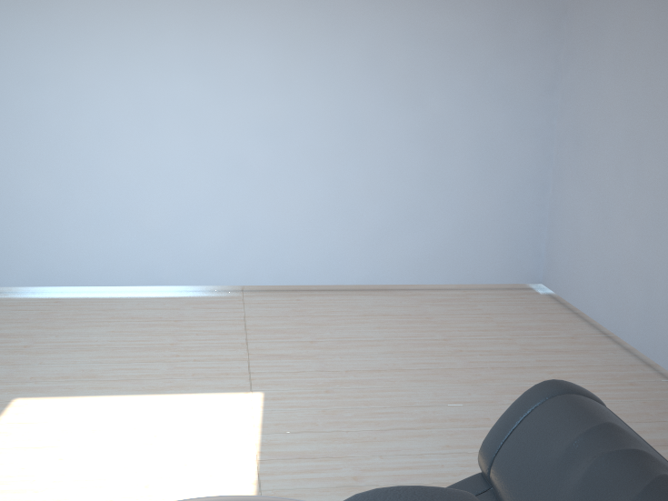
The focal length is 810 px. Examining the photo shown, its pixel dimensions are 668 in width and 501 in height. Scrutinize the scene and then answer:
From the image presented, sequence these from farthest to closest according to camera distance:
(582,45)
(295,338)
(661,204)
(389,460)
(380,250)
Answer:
(380,250), (582,45), (295,338), (661,204), (389,460)

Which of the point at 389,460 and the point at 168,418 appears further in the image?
the point at 168,418

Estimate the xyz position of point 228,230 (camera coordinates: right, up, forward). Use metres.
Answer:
(-0.76, 0.14, 5.83)

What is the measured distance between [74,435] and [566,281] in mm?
3646

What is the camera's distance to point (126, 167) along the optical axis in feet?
18.5

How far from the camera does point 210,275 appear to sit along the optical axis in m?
5.89

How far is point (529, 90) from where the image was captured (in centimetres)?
590

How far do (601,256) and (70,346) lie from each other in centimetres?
337

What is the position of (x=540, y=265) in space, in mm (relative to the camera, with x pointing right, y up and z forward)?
(1590, -112, 6217)

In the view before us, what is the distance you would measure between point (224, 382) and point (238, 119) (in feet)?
7.09

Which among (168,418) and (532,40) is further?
(532,40)

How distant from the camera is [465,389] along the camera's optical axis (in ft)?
13.9

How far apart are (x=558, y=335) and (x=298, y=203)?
6.68ft

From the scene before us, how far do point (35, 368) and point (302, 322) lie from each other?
169 centimetres

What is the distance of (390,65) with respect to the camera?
18.8 feet

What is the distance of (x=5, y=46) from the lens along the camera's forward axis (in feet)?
17.6

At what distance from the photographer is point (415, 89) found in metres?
5.78

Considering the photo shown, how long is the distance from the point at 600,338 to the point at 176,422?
2802mm

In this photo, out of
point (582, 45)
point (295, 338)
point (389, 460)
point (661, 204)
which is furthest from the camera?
point (582, 45)

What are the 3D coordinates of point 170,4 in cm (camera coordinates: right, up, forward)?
(-110, 166, 543)

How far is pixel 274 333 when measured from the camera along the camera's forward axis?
503cm

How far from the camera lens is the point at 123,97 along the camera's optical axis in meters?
5.53
